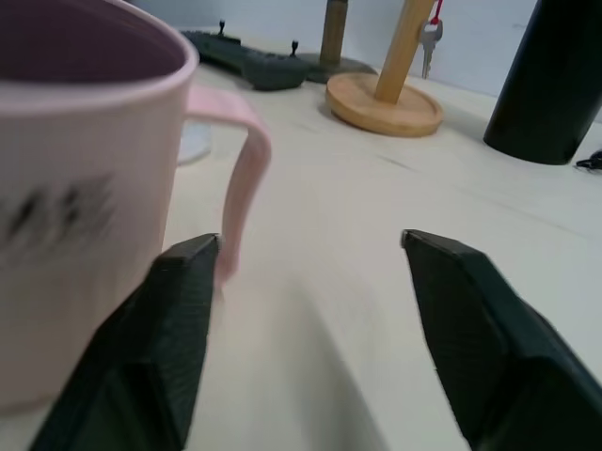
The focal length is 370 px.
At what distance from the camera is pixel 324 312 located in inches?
6.12

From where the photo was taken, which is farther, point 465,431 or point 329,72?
point 329,72

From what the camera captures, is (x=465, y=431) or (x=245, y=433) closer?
(x=465, y=431)

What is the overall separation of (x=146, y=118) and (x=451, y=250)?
69mm

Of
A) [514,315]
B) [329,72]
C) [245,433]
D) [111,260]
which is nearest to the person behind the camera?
[514,315]

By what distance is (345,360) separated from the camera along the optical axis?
13.7 cm

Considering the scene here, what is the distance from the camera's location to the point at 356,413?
11.9 cm

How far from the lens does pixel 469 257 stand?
0.074 meters

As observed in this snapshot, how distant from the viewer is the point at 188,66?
92mm

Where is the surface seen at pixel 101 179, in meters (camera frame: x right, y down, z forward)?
(-0.039, -0.009, 0.073)

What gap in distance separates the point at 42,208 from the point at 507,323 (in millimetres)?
84

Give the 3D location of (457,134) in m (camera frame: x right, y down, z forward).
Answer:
(0.172, -0.094, 0.394)

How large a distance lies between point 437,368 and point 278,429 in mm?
56

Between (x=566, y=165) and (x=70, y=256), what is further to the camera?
(x=566, y=165)

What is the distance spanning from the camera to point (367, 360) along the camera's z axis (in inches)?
5.41

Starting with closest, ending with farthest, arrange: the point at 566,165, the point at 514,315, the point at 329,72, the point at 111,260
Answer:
the point at 514,315 < the point at 111,260 < the point at 566,165 < the point at 329,72

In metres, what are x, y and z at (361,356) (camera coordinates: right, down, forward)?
(0.024, 0.050, 0.138)

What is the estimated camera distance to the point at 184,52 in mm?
99

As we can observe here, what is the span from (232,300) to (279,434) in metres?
0.058

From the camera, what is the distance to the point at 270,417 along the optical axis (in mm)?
115

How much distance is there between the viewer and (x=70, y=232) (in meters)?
0.074

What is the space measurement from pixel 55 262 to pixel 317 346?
95mm

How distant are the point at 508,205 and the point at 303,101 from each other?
253mm
